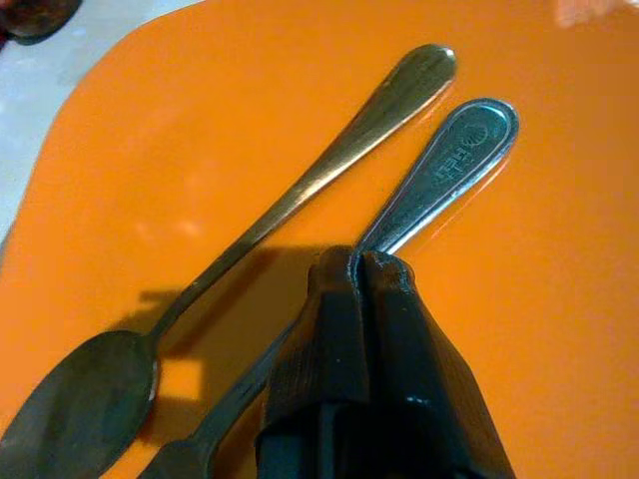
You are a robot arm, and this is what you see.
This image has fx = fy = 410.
* **camera distance the spoon at column 251, row 235 minus point column 486, row 285:** 2.6 cm.
* **depth at point column 574, row 340:** 8.7 cm.
* **closer to camera (point column 25, row 51 vs point column 163, row 185):** Point column 163, row 185.
* **point column 486, row 285–the spoon at column 251, row 235 distance:** 6.8 cm.
* **range to point column 448, row 356:** 7.7 cm.
* **point column 623, row 253 camera range:** 8.9 cm.
